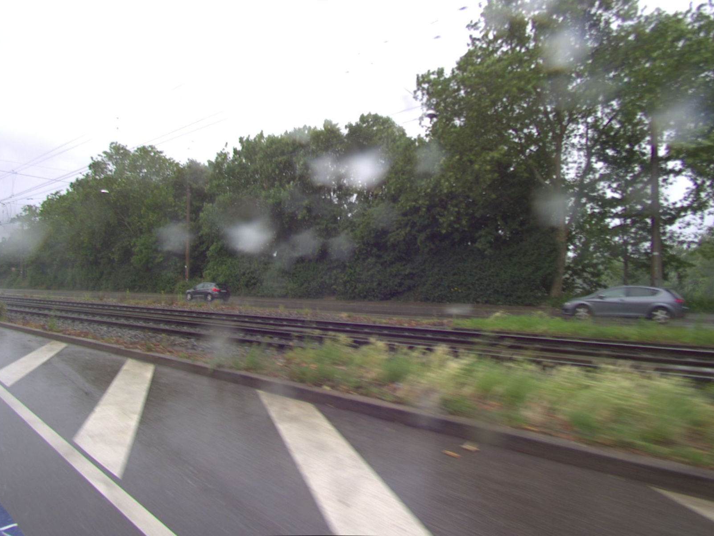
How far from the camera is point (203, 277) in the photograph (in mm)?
43094

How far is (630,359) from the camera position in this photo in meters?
8.17

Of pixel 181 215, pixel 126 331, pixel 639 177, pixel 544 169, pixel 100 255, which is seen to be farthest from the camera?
pixel 100 255

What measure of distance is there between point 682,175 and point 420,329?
22.6 metres

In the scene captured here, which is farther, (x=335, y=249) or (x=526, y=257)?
(x=335, y=249)

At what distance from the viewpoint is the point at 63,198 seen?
66524 mm

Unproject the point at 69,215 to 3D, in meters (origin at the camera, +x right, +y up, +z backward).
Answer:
(-38.21, 6.87, -56.65)

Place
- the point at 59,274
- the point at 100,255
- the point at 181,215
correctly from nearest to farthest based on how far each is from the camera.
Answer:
the point at 181,215
the point at 100,255
the point at 59,274

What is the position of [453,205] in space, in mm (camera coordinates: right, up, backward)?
(5737, 3642, -27296)

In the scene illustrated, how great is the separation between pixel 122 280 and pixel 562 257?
155 ft

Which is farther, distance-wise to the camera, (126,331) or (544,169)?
(544,169)

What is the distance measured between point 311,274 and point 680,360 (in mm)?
28076

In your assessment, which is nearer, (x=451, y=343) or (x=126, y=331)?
(x=451, y=343)

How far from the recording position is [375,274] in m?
31.6

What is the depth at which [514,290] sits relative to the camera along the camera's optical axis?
2622 cm

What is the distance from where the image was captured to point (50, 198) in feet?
212

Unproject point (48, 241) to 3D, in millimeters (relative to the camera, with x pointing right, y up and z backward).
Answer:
(-45870, 3741, -63090)

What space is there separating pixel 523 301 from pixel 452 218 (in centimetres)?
613

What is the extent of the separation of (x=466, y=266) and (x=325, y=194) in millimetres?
19745

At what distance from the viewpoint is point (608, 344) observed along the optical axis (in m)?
9.92

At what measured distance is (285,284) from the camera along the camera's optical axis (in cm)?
3681

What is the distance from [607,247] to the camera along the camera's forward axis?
28.9 metres

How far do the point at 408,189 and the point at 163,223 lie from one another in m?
30.9
